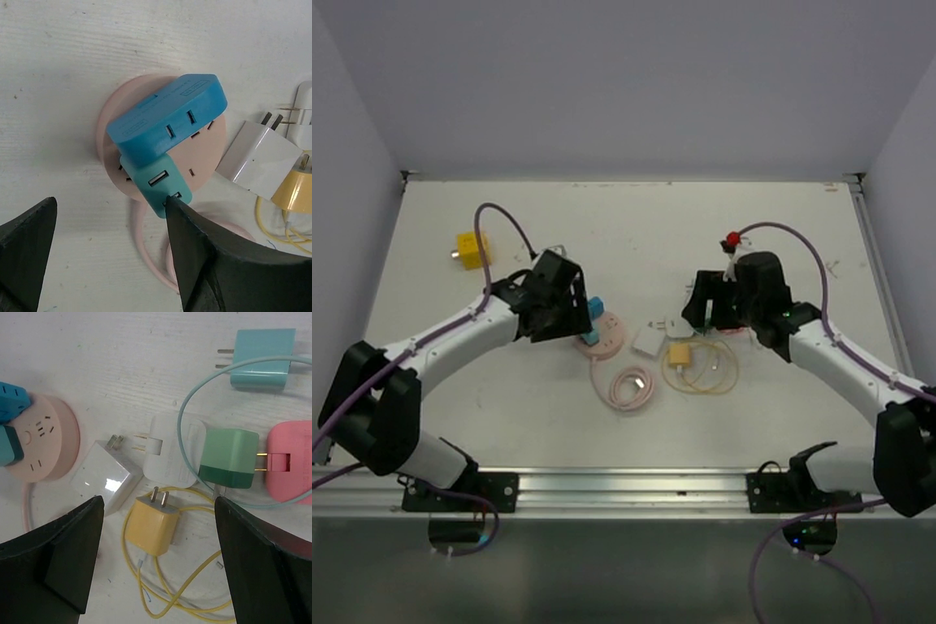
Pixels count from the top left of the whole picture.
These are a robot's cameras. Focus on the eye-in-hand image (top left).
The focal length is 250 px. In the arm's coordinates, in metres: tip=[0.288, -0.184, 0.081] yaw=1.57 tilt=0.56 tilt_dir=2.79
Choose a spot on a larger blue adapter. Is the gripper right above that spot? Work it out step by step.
Larger blue adapter: at (171, 113)
Going straight down, the gripper lands at: (97, 162)
Error right in the picture ≈ 0.027 m
Error up in the picture ≈ 0.052 m
Picture right, in the arm's axes = (cos(yaw), sin(yaw)) = (cos(1.57), sin(1.57)) = (0.001, 1.000)
Picture up, in the arm's axes = (-sin(yaw), cos(yaw)) = (-1.000, 0.001)
Move = error right * picture right + error up * picture up = 0.027 * (0.001, 1.000) + 0.052 * (-1.000, 0.001) = (-0.052, 0.027) m
Goal = tip + move = (0.288, -0.184) + (-0.052, 0.027) = (0.236, -0.157) m
Distance to move = sqrt((-0.052)^2 + 0.027^2) = 0.059 m
Lined up (within 0.02 m)? 0.059 >= 0.02, so no
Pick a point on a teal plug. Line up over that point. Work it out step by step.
Teal plug: at (155, 180)
Going straight down, the gripper lands at: (97, 162)
Error right in the picture ≈ 0.025 m
Error up in the picture ≈ 0.012 m (measured parallel to the ground, though from here the point appears below the landing spot)
Picture right, in the arm's axes = (cos(yaw), sin(yaw)) = (cos(1.57), sin(1.57)) = (0.001, 1.000)
Picture up, in the arm's axes = (-sin(yaw), cos(yaw)) = (-1.000, 0.001)
Move = error right * picture right + error up * picture up = 0.025 * (0.001, 1.000) + 0.012 * (-1.000, 0.001) = (-0.012, 0.025) m
Goal = tip + move = (0.288, -0.184) + (-0.012, 0.025) = (0.276, -0.159) m
Distance to move = sqrt((-0.012)^2 + 0.025^2) = 0.028 m
Lined up before moving (within 0.02 m)? 0.028 >= 0.02, so no
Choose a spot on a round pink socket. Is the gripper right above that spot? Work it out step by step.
Round pink socket: at (209, 153)
Going straight down, the gripper lands at: (97, 162)
Error right in the picture ≈ 0.087 m
Error up in the picture ≈ 0.010 m
Picture right, in the arm's axes = (cos(yaw), sin(yaw)) = (cos(1.57), sin(1.57)) = (0.001, 1.000)
Picture up, in the arm's axes = (-sin(yaw), cos(yaw)) = (-1.000, 0.001)
Move = error right * picture right + error up * picture up = 0.087 * (0.001, 1.000) + 0.010 * (-1.000, 0.001) = (-0.010, 0.087) m
Goal = tip + move = (0.288, -0.184) + (-0.010, 0.087) = (0.278, -0.097) m
Distance to move = sqrt((-0.010)^2 + 0.087^2) = 0.088 m
Lined up (within 0.02 m)? 0.088 >= 0.02, so no
